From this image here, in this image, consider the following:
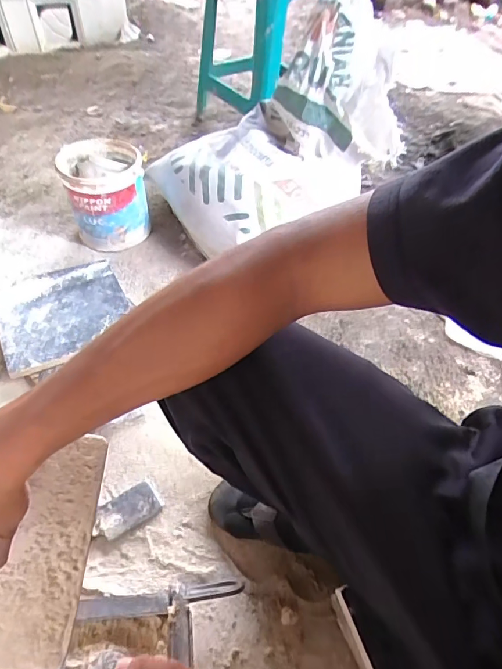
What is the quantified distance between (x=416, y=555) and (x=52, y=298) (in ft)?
2.58

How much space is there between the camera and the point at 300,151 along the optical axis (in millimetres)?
963

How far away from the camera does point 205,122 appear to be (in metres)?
1.52

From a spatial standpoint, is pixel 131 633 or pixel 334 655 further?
pixel 334 655

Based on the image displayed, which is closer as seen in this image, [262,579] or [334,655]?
[334,655]

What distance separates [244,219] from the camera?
0.90m

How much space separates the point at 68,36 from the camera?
4.832 ft

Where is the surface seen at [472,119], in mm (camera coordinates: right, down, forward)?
(921, -892, 1776)

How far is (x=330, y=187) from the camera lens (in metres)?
1.07

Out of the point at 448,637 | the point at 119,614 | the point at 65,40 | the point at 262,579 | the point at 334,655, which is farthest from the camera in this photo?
the point at 65,40

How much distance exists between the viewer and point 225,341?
0.30m

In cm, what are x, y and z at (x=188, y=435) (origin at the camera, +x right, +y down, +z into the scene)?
(-5.7, 9.3, 39.3)

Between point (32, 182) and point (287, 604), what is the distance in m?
1.10

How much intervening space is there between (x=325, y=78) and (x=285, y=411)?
850mm

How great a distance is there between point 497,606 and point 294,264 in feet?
0.89

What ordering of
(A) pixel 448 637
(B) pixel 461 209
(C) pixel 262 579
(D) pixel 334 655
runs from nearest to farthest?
(B) pixel 461 209
(A) pixel 448 637
(D) pixel 334 655
(C) pixel 262 579

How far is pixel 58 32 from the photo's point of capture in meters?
1.47

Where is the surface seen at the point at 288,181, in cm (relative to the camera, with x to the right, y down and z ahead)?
(8.1, -33.2, 92.6)

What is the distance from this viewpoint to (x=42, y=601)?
38.5 centimetres

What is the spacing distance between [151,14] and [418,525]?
197.6 cm

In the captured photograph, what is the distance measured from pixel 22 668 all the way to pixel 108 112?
1.41 meters

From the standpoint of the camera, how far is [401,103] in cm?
188.0

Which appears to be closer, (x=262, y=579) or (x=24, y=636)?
(x=24, y=636)
